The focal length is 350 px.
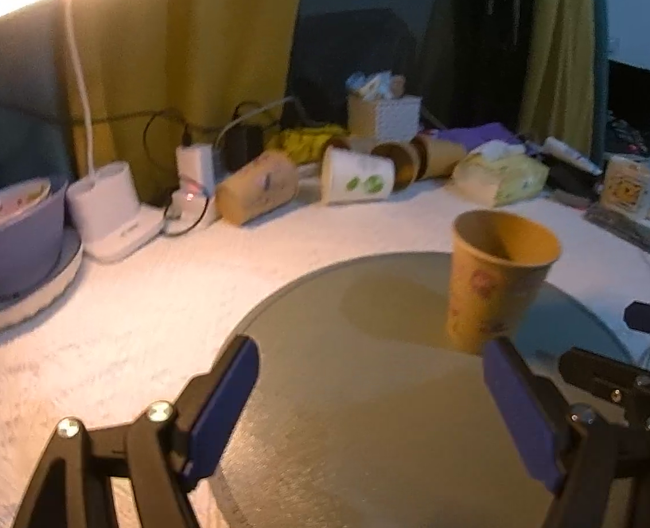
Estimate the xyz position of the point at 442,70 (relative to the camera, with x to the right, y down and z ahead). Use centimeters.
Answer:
(38.5, -66.4, 102.7)

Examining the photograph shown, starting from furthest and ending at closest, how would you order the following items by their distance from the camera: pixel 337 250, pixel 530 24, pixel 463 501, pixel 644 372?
1. pixel 530 24
2. pixel 337 250
3. pixel 463 501
4. pixel 644 372

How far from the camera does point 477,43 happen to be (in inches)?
36.37

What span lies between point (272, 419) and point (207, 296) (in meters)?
0.138

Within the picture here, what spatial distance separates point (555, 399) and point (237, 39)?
496mm

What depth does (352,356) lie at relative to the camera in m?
0.229

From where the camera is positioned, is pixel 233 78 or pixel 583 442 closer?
pixel 583 442

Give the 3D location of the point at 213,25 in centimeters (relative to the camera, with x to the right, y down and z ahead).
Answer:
(-15.2, -29.7, 35.6)

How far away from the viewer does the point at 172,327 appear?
256 mm

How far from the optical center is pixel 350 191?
0.424m

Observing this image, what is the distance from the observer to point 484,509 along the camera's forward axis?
13.1cm

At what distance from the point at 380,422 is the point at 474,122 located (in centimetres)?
115.0

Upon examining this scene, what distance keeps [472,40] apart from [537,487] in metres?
1.263

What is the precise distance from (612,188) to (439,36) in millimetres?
836

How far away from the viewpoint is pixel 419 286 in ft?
0.961

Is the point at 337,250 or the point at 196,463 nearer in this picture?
the point at 196,463

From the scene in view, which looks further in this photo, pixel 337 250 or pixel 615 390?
pixel 337 250

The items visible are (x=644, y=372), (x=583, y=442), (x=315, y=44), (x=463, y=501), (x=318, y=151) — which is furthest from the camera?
(x=315, y=44)

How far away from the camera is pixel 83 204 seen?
31.9 cm

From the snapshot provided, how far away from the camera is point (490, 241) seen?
234 millimetres

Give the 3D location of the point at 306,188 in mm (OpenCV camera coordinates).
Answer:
(-27, -106, 490)

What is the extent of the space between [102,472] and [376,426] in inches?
5.91

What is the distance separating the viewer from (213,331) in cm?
25.4
